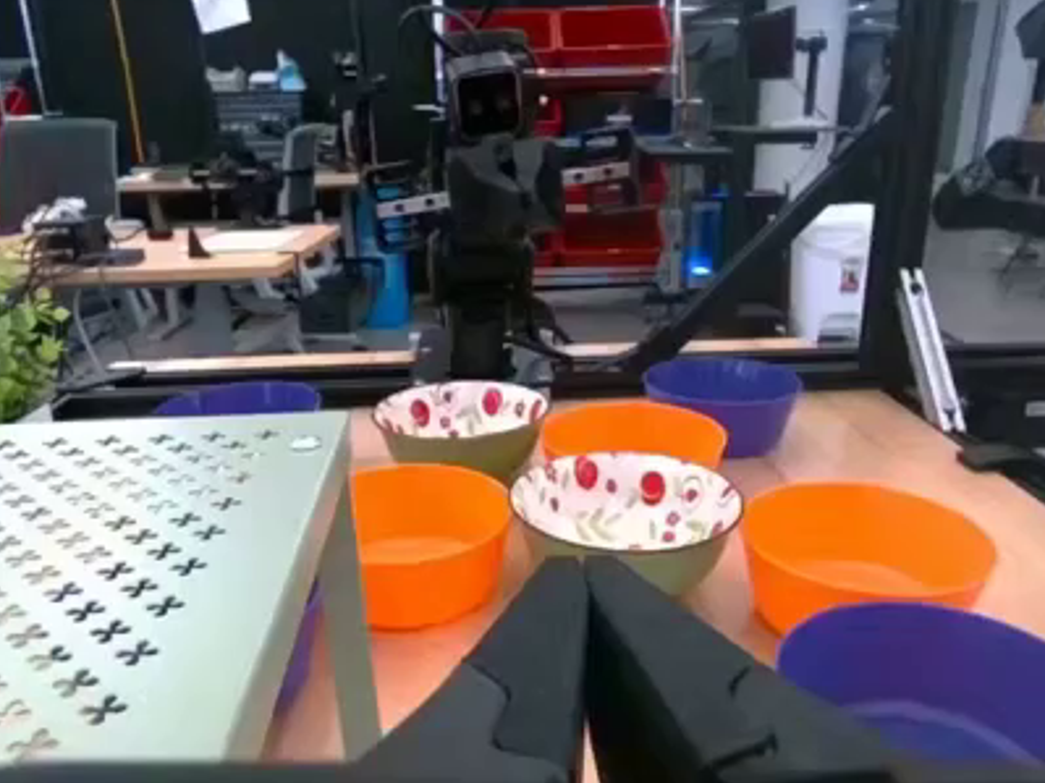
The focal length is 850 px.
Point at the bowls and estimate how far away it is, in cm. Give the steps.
Pixel: (629, 501)
Edge pixels: (511, 488), (729, 537)
Span in pixels = sqrt((729 - 511)^2 + (537 - 488)^2) = 223 px
Real span: about 11.8 cm
Distance = focal length * real span / span in pixels = 850 * 11.8 / 223 = 45.0 cm
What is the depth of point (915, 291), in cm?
73.2
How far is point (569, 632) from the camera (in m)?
0.081
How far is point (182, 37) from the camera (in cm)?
413.7
